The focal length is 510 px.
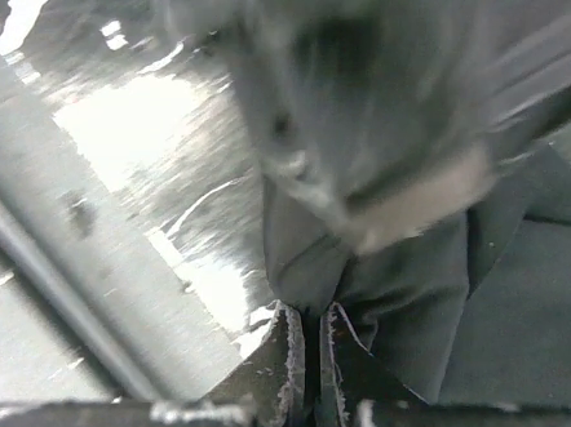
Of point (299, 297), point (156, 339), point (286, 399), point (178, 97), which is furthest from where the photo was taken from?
point (156, 339)

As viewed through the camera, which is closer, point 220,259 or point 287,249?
point 287,249

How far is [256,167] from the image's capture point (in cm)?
15.1

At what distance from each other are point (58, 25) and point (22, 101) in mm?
24

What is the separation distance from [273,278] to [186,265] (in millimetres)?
34

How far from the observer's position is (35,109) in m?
0.15

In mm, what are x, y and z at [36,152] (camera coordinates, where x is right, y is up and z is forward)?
(-75, 18, 159)

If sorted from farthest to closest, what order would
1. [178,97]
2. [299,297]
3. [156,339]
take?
[156,339] > [178,97] > [299,297]

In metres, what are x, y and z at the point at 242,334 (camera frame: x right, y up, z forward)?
(-0.013, -0.038, 0.157)

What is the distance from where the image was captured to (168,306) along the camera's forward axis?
0.565 feet

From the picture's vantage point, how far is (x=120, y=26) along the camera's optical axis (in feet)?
0.49

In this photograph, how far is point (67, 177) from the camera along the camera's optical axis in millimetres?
164

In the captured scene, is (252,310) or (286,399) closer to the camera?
(286,399)

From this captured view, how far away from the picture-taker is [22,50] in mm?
151

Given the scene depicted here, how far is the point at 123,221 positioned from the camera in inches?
6.60

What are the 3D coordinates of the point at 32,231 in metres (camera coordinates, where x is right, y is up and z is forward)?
(-0.083, -0.006, 0.171)

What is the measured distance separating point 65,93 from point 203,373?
0.10 m

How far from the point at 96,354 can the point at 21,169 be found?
6.2 cm

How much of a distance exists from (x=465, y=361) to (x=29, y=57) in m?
0.15

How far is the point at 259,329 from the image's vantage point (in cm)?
15.6

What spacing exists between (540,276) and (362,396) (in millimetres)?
95

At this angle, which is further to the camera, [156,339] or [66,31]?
[156,339]

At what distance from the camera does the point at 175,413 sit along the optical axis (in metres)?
0.03
